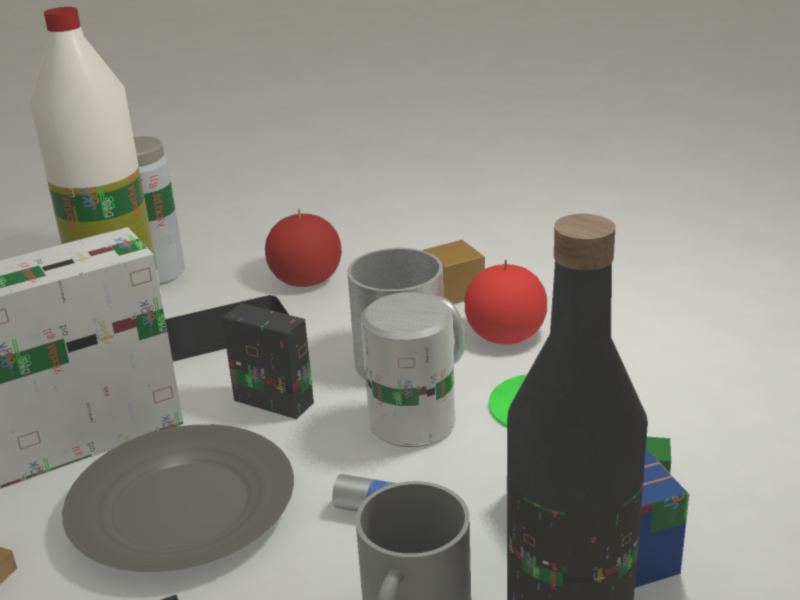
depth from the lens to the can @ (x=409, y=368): 821 millimetres
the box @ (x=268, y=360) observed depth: 889 millimetres
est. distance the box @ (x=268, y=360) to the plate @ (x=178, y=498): 141 millimetres
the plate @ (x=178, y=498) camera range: 813 millimetres
